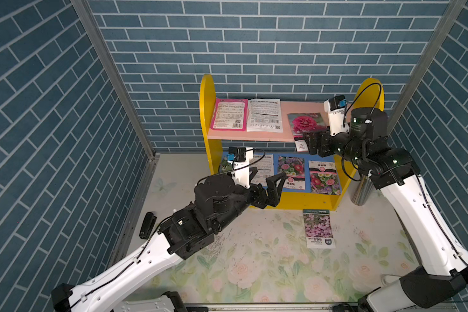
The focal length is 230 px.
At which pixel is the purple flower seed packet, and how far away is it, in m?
(319, 233), 0.941 m
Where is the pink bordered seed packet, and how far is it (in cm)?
(229, 115), 77.0 cm
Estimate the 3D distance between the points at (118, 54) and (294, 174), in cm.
81.6
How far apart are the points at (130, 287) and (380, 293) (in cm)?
58.6
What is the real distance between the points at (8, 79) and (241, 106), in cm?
58.2
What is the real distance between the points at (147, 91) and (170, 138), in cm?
25.6
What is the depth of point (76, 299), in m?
0.390
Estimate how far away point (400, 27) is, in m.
0.813
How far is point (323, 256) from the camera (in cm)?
89.5
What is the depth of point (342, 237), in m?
0.942
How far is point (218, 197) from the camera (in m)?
0.413
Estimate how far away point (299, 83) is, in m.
0.975
